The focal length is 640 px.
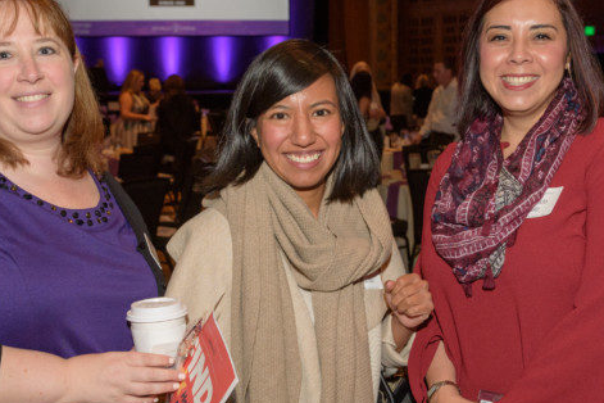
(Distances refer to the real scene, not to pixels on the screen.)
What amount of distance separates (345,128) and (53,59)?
0.83 metres

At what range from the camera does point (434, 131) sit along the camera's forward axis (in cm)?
778

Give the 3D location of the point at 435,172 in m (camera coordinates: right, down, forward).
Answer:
(0.37, -0.08, 1.79)

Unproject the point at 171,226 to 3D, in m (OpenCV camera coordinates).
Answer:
(-1.19, 0.23, 5.74)

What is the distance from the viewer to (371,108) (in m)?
6.88

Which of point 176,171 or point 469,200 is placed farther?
point 176,171

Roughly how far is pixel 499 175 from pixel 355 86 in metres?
5.24

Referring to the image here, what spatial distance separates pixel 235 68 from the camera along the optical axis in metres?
15.9

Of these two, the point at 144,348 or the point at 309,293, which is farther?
the point at 309,293

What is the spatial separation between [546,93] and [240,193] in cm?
77

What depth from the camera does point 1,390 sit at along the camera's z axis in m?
1.04

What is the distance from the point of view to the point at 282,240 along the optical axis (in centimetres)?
163

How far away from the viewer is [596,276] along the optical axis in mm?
1366

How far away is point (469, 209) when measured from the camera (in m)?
1.54

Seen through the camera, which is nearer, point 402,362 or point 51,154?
point 51,154

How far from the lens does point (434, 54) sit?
1413 cm

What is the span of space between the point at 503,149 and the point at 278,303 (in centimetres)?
68

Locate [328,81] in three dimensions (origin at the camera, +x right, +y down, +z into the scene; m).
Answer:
(0.07, -0.31, 1.65)

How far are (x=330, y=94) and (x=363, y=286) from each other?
52cm

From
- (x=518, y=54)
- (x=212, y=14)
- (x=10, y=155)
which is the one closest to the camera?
(x=10, y=155)

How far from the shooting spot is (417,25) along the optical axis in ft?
47.0

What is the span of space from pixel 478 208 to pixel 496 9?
483 mm

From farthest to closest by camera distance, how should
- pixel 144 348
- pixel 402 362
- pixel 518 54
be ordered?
pixel 402 362, pixel 518 54, pixel 144 348
